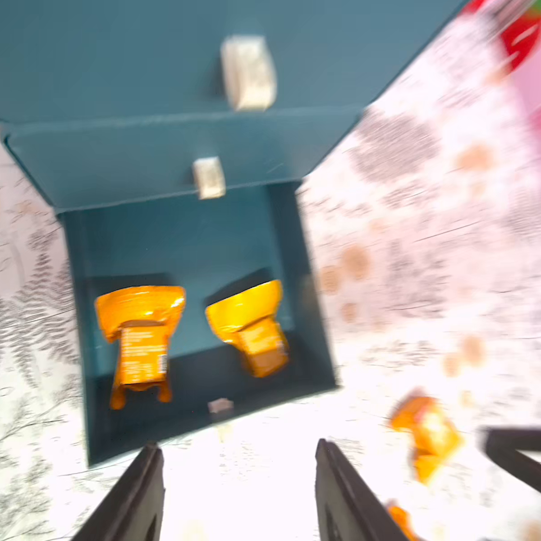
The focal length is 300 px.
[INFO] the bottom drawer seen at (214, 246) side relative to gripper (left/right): left
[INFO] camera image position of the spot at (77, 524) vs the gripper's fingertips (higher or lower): lower
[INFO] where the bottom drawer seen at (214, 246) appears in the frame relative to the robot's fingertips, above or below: above
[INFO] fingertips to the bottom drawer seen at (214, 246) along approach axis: 20.6 cm
